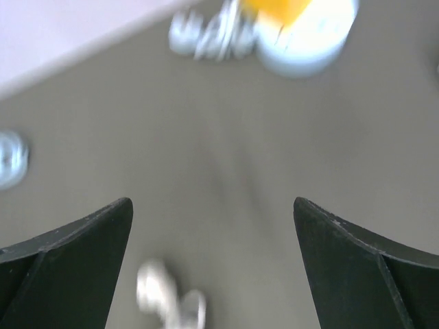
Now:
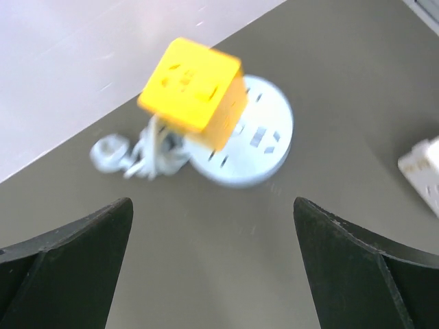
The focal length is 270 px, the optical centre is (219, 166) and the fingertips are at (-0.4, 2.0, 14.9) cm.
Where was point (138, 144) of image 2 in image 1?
[214, 18]
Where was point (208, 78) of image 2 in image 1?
out of view
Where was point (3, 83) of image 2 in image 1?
out of view
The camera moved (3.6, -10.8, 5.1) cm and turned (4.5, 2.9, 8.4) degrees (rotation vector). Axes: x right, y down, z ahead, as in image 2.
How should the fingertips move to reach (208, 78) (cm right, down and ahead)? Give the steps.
Same point in image 1: out of view, so can't triangulate
Estimated depth ≈ 18.7 cm
Right of the camera = (x − centre x) × depth / focal length = (208 − 219) × 18.7 / 270 = -0.8 cm
Down from the camera = (y − centre y) × depth / focal length = (78 − 166) × 18.7 / 270 = -6.1 cm
From the fingertips = (right, down, depth) − fingertips = (-0.8, -6.1, 18.7) − (-0.4, 2.0, 14.9) = (-0.4, -8.1, 3.8) cm
Would closing now pinch that exact spot? no
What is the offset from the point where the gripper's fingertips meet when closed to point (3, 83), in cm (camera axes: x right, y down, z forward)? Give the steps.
Same point in image 1: out of view, so can't triangulate
Estimated depth ≈ 21.6 cm
Right of the camera ≈ -17.6 cm
Down from the camera ≈ -6.8 cm
From the fingertips = (right, down, depth) − fingertips = (-17.6, -6.8, 21.6) − (-0.4, 2.0, 14.9) = (-17.2, -8.8, 6.7) cm
Would closing now pinch that exact spot? no
